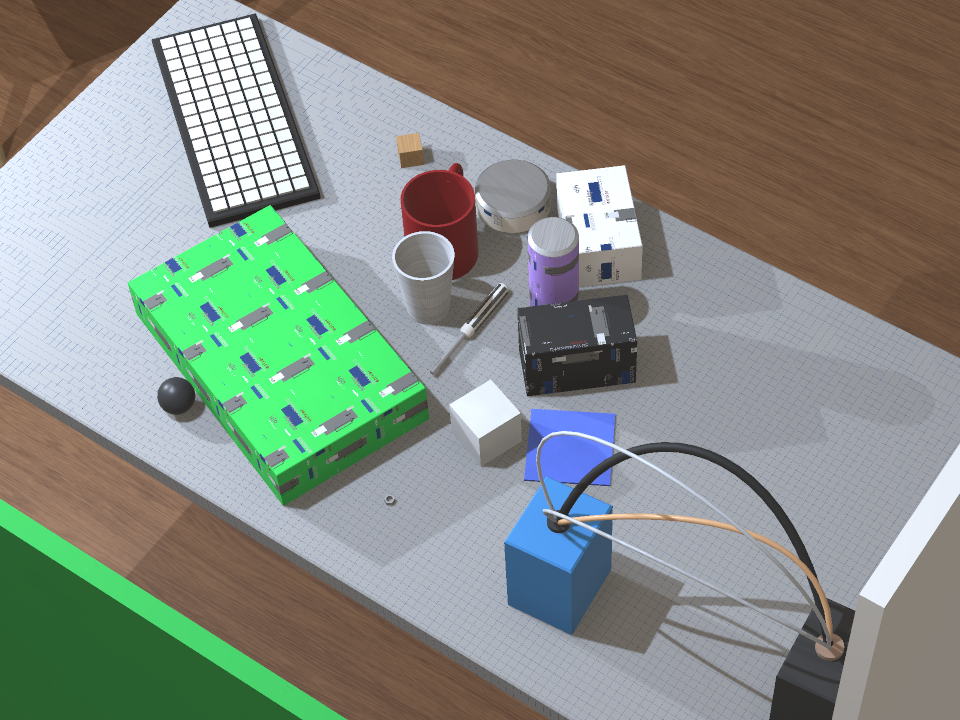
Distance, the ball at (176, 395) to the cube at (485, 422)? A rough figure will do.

1 foot.

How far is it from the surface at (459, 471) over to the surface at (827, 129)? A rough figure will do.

5 feet.

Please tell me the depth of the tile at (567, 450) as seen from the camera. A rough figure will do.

7 feet.

